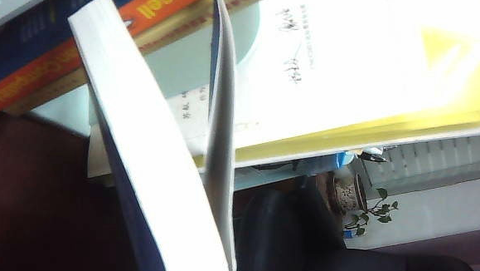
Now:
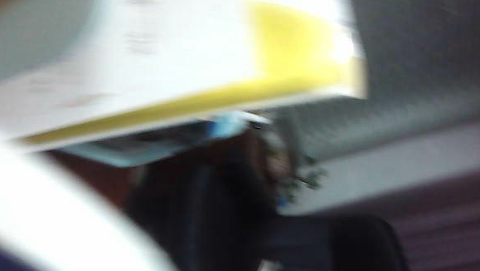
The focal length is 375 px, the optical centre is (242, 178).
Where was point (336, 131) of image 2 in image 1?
[412, 163]
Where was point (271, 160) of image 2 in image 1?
[339, 188]
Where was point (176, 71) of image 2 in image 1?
[337, 99]
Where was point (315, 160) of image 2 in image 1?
[388, 193]
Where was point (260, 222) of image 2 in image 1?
[326, 253]
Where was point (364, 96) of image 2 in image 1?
hidden
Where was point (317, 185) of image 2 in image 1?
[389, 219]
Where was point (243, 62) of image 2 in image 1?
[415, 92]
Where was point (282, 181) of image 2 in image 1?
[350, 212]
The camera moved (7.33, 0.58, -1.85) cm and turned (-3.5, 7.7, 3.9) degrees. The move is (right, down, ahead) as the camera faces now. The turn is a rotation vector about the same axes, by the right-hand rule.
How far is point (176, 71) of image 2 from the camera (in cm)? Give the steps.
Same point in image 1: (337, 99)
Lens distortion: small
With the camera's turn undone = (337, 99) rotated by (3.5, -7.7, -3.9) degrees = (280, 72)
Shift in x = 280 - 176 = 104 px
Pixels from centre = 280 - 242 = 38 px
Depth = (focal length × move right - pixels from centre × move ahead) / shift = (375 × 7.33 - 38 × (-1.85)) / 104 = (2748.75 - (-70.3)) / 104 = 2819.05 / 104 = 27.1 cm
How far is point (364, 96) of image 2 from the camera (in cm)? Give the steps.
Same point in image 1: hidden, so can't triangulate
Depth ≈ 171.6 cm
